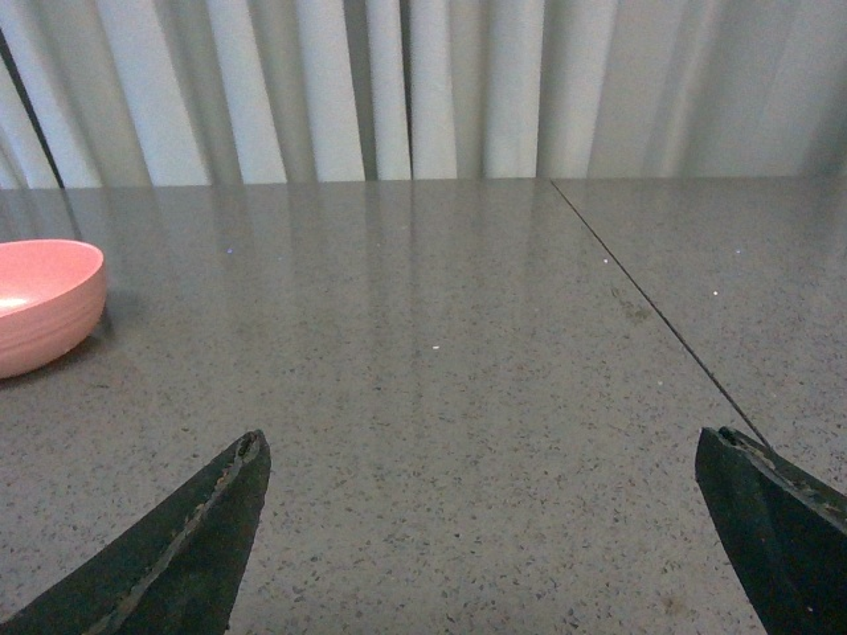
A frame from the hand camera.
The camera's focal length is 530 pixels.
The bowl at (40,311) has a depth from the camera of 293 millimetres.
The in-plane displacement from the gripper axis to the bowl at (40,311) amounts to 224 millimetres to the left and 71 millimetres down.
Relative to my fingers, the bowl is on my left.
